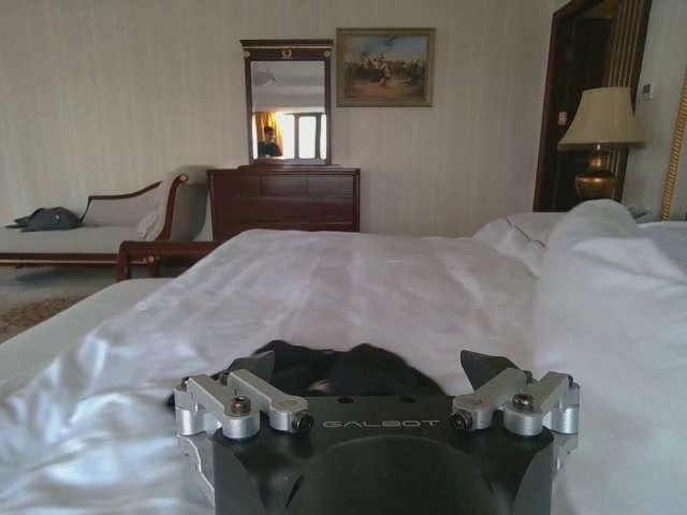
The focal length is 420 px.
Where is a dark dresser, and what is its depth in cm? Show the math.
Location: (253, 195)
Opposite edges: (212, 204), (359, 194)
Span in pixels = √((359 − 212)² + (204 − 194)²) = 147 px
True span ≈ 112.1 cm
Distance from the camera = focal length × true span / span in pixels = 420 × 112.1 / 147 = 320.3 cm
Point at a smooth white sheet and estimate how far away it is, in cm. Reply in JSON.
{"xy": [89, 447], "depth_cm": 45.4}
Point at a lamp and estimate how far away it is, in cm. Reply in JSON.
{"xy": [604, 123], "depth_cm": 224.0}
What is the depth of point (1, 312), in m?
2.60
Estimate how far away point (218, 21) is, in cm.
334.1
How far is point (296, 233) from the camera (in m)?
1.73
